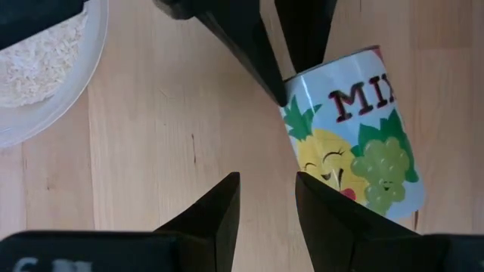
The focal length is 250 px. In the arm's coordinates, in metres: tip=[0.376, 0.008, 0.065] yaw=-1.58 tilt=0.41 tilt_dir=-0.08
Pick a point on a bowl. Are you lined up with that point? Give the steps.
Bowl: at (27, 119)
Where the gripper would land: (255, 170)
Offset right in the picture: about -0.155 m
Offset up in the picture: about 0.037 m
Picture right, in the arm's axes = (cos(yaw), sin(yaw)) = (cos(-1.58), sin(-1.58)) = (-0.009, -1.000)
Picture up, in the arm's axes = (-sin(yaw), cos(yaw)) = (1.000, -0.009)
Move = offset right * picture right + offset up * picture up = -0.155 * (-0.009, -1.000) + 0.037 * (1.000, -0.009) = (0.038, 0.155) m
New position = tip + move = (0.376, 0.008) + (0.038, 0.155) = (0.414, 0.163) m
Length of the move = sqrt(0.038^2 + 0.155^2) = 0.160 m
Lined up (within 0.02 m)? 0.160 >= 0.02, so no
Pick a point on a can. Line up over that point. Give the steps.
Can: at (342, 115)
Where the gripper would land: (255, 170)
Offset right in the picture: about 0.039 m
Offset up in the picture: about 0.030 m
Picture right, in the arm's axes = (cos(yaw), sin(yaw)) = (cos(-1.58), sin(-1.58)) = (-0.009, -1.000)
Picture up, in the arm's axes = (-sin(yaw), cos(yaw)) = (1.000, -0.009)
Move = offset right * picture right + offset up * picture up = 0.039 * (-0.009, -1.000) + 0.030 * (1.000, -0.009) = (0.030, -0.039) m
New position = tip + move = (0.376, 0.008) + (0.030, -0.039) = (0.406, -0.031) m
Length of the move = sqrt(0.030^2 + (-0.039)^2) = 0.049 m
Lined up before moving (within 0.02 m)? 0.049 >= 0.02, so no
